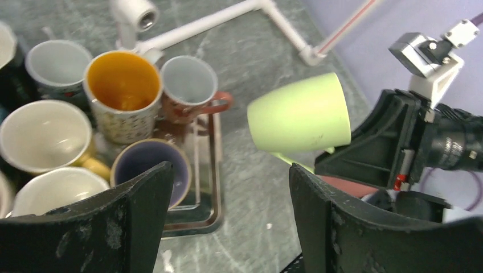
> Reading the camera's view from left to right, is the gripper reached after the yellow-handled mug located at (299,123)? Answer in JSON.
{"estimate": "no"}
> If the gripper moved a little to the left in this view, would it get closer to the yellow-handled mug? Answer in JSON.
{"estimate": "no"}
